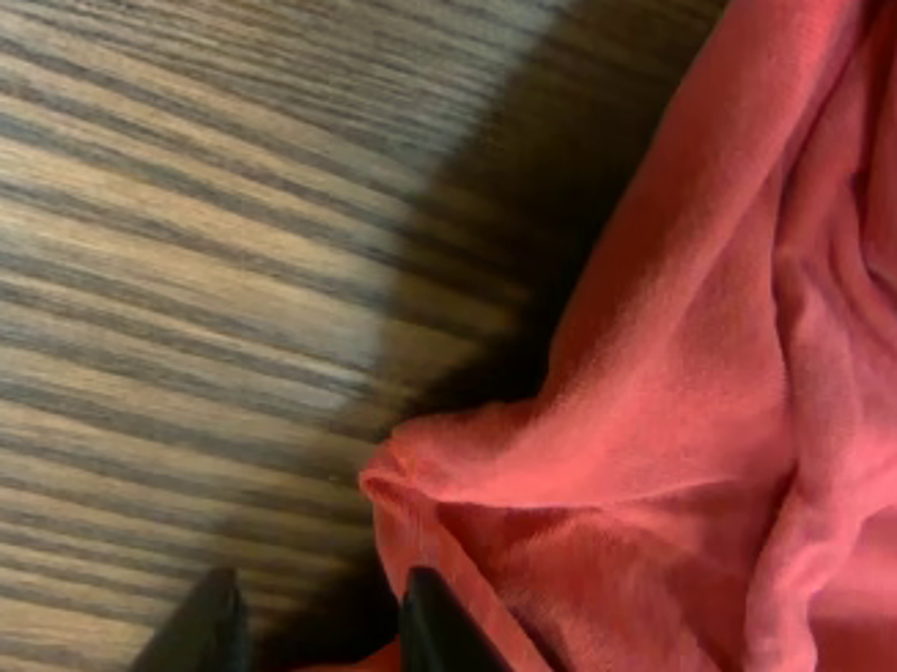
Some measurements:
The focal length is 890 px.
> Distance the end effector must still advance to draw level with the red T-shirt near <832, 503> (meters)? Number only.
0.046
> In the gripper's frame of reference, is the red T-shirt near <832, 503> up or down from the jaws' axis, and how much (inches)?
down 0.9
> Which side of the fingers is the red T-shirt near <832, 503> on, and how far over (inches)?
right 3.3
